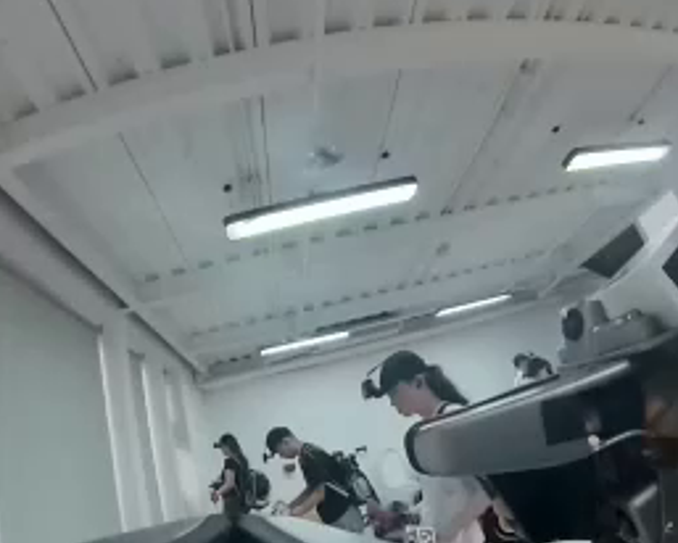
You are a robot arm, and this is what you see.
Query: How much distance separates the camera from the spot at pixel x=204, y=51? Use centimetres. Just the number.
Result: 145
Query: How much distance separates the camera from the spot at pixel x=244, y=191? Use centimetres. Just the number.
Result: 221
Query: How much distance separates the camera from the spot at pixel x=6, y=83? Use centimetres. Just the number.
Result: 117
